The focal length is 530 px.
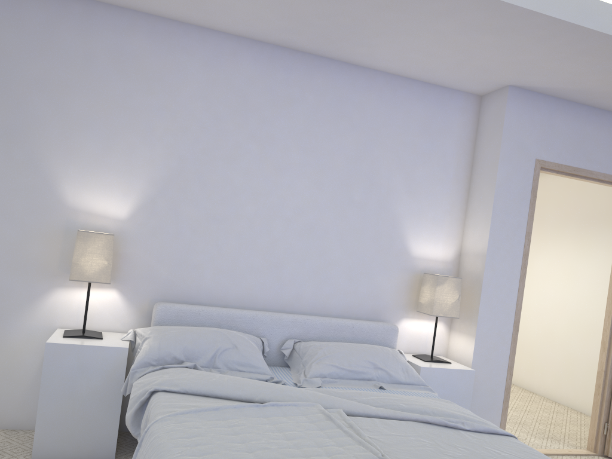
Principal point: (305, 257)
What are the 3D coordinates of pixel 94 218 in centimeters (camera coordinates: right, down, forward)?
(-124, -23, 310)

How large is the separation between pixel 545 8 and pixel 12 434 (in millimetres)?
3570

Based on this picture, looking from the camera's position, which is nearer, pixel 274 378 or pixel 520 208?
pixel 274 378

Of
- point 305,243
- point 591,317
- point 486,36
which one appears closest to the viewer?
point 486,36

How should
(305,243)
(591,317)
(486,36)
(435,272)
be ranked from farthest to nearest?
(591,317) → (435,272) → (305,243) → (486,36)

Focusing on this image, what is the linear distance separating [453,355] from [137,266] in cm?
224

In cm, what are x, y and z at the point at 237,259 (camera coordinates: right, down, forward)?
(-43, 1, 336)

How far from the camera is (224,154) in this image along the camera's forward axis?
10.8 feet

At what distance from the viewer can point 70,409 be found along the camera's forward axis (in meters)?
2.72

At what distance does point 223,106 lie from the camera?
329cm

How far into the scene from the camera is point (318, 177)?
3490 mm

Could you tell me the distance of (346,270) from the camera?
3.58 metres

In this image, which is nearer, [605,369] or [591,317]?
[605,369]

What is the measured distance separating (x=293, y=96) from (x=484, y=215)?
1.52 metres

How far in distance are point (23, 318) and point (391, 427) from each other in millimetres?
2153

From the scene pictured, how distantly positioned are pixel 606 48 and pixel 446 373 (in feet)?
6.75

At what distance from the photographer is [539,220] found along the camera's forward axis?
19.9ft

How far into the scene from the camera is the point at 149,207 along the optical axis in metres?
3.18

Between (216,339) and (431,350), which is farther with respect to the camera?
(431,350)

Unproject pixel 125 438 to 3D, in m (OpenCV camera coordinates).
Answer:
(-1.06, 1.06, 3.10)

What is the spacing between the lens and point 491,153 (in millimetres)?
3629

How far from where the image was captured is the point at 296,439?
191cm

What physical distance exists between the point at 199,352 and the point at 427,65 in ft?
7.42
